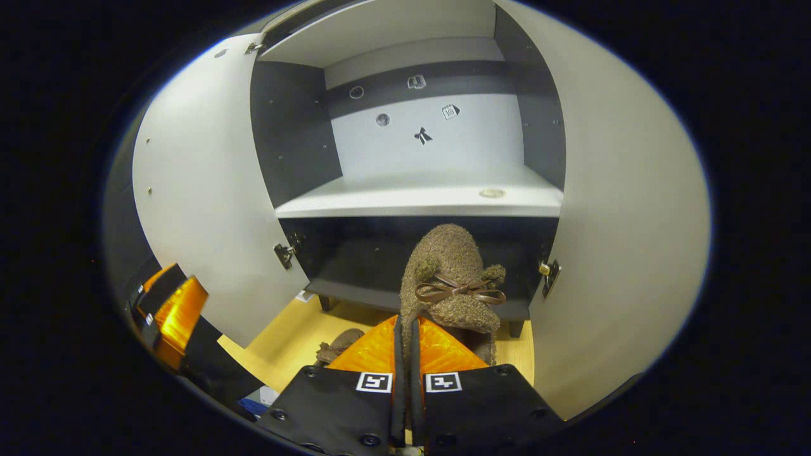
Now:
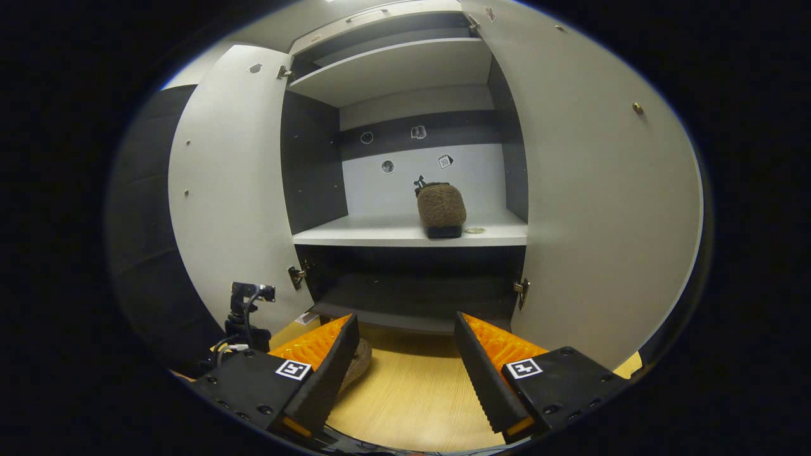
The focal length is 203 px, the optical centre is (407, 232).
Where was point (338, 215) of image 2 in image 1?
[329, 178]
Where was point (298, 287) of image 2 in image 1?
[288, 266]
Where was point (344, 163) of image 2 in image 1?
[334, 121]
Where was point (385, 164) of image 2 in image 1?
[380, 118]
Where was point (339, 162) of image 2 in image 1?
[327, 121]
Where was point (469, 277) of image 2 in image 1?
[481, 245]
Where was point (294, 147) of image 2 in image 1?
[271, 112]
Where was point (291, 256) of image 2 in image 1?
[275, 232]
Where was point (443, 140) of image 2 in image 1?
[446, 89]
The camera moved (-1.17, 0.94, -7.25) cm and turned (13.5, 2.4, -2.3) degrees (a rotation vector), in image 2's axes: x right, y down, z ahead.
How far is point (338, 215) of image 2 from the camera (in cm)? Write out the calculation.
In image 1: (329, 178)
Lens distortion: too large to triangulate
Depth ≈ 60.2 cm
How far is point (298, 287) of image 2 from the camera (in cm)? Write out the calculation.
In image 1: (288, 266)
Lens distortion: too large to triangulate
Depth ≈ 39.9 cm
